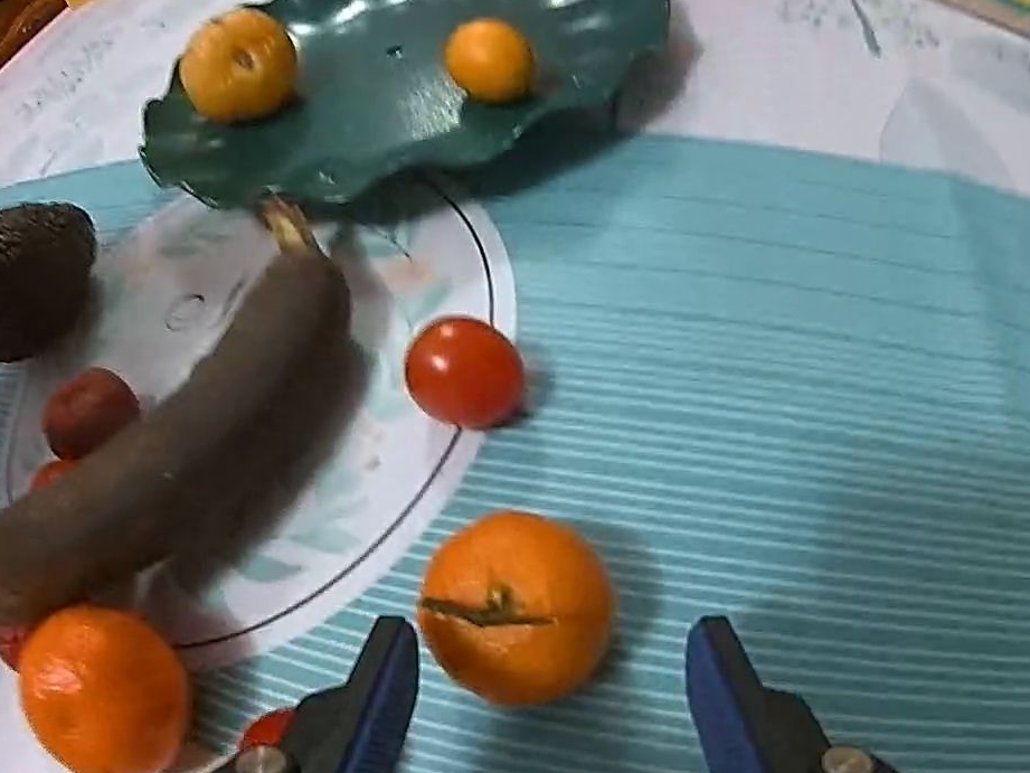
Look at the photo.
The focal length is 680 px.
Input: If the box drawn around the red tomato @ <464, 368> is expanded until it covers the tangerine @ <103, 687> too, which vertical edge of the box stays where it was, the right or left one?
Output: Right
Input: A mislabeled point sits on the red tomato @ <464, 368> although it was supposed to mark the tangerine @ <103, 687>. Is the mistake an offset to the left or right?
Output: Right
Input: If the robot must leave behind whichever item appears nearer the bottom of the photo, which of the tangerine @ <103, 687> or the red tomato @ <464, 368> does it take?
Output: The red tomato
